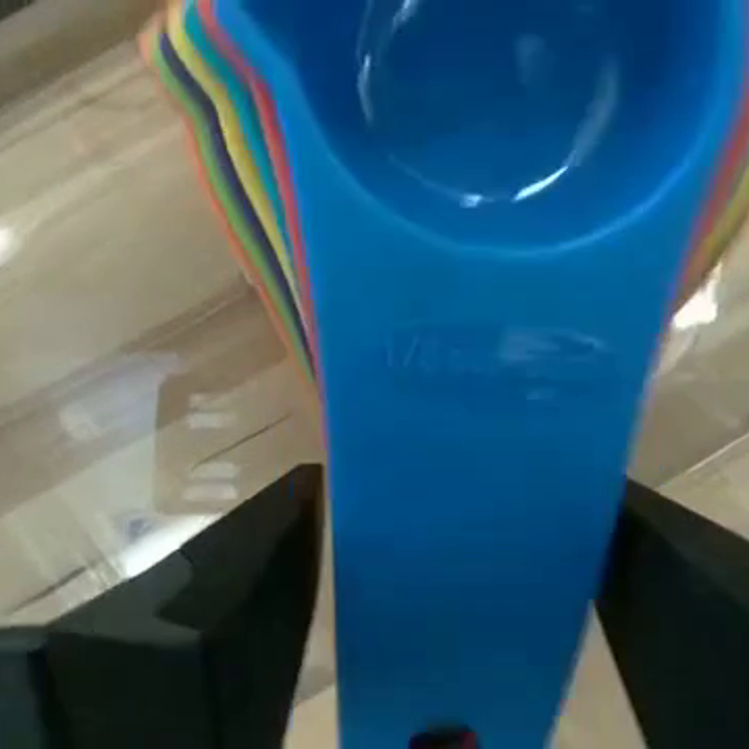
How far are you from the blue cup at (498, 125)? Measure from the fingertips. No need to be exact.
approximately 0.06 metres
